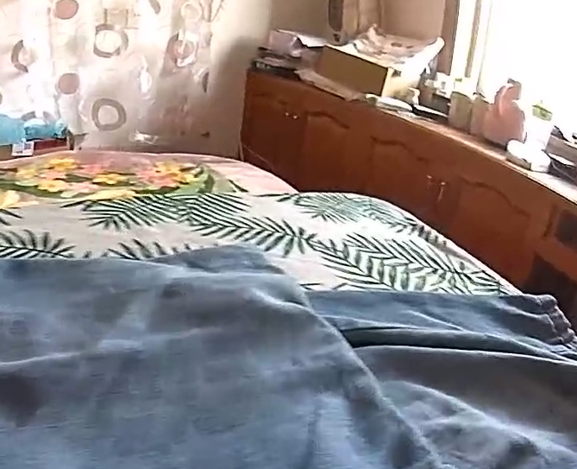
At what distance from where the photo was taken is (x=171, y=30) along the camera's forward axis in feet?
6.595

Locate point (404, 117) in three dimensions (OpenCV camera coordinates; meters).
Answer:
(0.387, -0.388, 1.692)

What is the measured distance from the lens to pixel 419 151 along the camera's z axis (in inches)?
63.89

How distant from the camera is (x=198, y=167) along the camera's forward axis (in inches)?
57.89

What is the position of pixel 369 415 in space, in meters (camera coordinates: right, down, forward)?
(0.038, 0.077, 0.224)

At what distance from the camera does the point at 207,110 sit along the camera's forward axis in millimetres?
2228

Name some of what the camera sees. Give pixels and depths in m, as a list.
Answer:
- bed (376, 249): 0.469 m

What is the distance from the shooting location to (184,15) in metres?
2.017

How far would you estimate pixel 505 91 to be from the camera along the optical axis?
5.267 feet

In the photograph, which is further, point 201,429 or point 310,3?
point 310,3

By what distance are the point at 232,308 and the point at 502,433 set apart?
0.489ft

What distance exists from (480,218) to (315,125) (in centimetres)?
76.7

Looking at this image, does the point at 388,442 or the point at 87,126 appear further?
the point at 87,126

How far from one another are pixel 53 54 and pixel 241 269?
1.875 m

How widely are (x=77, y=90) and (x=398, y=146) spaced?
3.863 feet

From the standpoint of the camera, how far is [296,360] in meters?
0.239

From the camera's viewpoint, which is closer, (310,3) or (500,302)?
(500,302)

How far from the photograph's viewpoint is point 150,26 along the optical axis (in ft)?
6.426
